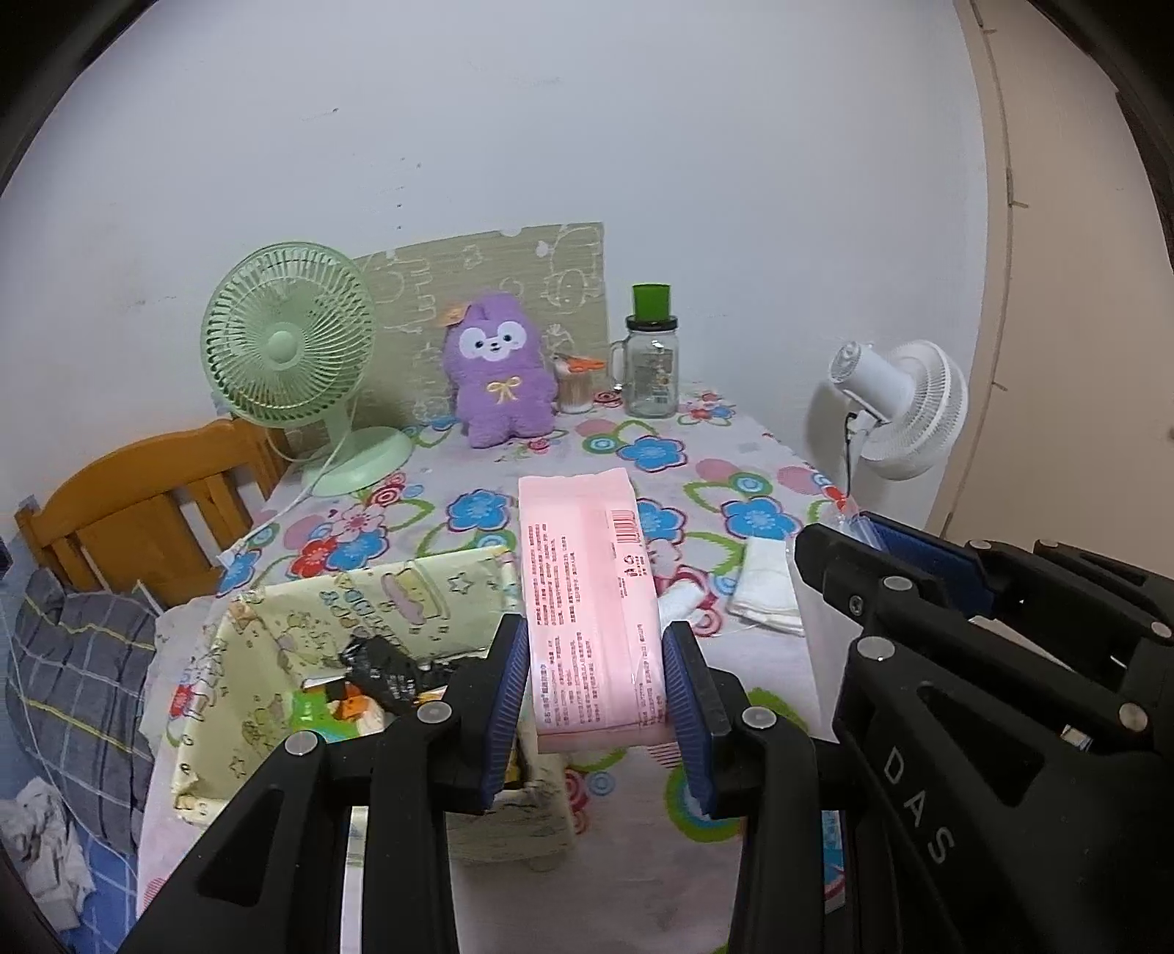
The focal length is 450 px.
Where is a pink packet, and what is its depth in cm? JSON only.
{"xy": [596, 674], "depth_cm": 11.9}
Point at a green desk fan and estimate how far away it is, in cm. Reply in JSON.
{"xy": [287, 332], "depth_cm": 36.9}
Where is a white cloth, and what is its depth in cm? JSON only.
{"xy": [764, 594], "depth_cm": 31.7}
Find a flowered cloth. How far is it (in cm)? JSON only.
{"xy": [650, 869], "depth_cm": 18.6}
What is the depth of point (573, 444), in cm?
58.9
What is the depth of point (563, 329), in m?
0.687
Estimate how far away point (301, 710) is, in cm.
23.5
